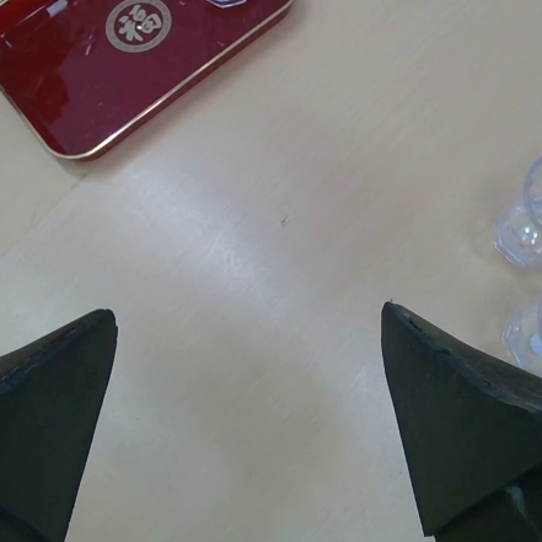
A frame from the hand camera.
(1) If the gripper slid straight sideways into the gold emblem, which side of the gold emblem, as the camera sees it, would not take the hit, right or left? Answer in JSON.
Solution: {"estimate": "left"}
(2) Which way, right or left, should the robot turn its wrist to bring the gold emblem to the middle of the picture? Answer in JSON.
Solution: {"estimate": "left"}
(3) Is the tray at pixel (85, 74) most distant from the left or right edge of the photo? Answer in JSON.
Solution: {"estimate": "right"}
